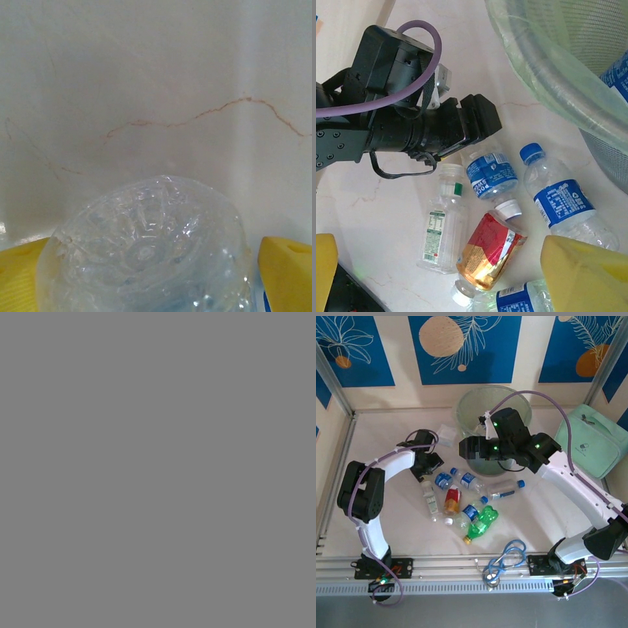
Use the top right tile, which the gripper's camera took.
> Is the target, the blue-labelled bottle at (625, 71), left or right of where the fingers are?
Right, no doubt.
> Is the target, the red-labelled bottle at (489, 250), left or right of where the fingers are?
Right, no doubt.
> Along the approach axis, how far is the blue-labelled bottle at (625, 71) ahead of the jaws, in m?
0.138m along the approach axis.
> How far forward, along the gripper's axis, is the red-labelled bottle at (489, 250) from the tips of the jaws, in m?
Roughly 0.165m.
